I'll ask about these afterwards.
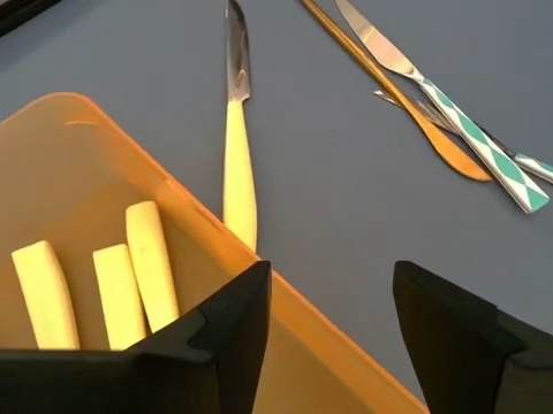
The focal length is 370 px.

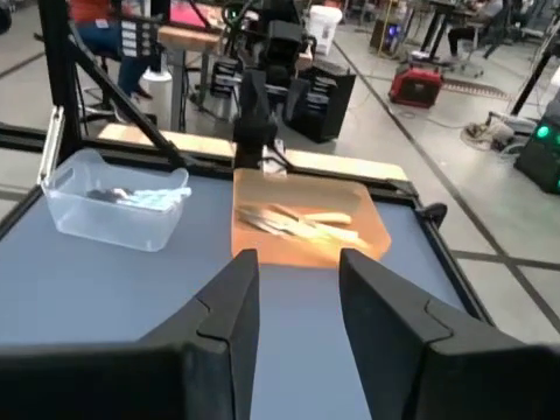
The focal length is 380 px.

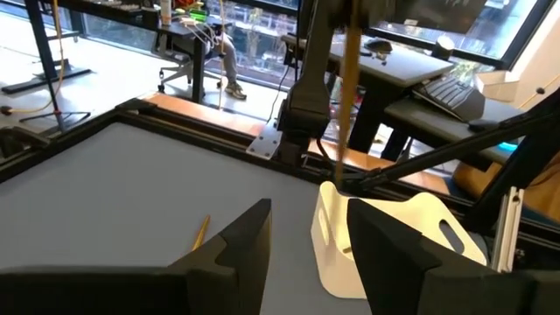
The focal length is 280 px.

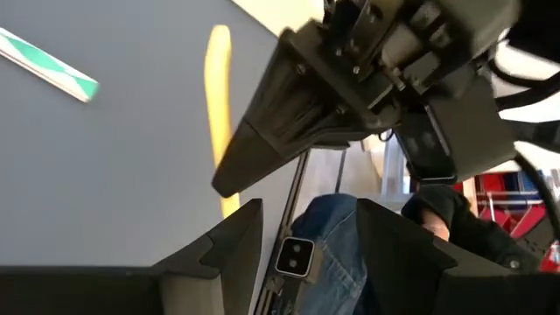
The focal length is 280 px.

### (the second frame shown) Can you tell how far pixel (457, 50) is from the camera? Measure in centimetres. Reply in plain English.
Looks like 536.1 centimeters.

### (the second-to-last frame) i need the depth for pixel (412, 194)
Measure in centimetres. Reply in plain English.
About 56.2 centimeters from the camera.

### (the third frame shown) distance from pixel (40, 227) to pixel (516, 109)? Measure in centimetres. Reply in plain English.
I get 138.9 centimeters.

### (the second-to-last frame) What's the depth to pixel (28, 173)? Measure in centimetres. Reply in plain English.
Around 40.7 centimeters.

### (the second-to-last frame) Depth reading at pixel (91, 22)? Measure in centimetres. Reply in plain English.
The camera is 332.0 centimeters from pixel (91, 22).

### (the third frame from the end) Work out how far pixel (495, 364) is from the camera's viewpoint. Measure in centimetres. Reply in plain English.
It's 4.5 centimeters away.

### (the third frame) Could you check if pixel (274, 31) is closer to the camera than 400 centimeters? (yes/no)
Yes

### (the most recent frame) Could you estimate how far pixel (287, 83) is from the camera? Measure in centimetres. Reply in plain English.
It's 13.1 centimeters away.

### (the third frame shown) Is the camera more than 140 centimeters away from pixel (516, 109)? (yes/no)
No

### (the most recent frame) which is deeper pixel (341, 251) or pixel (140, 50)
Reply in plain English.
It's pixel (341, 251).

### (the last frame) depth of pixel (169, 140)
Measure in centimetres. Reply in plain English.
It's roughly 24.3 centimeters from the lens.

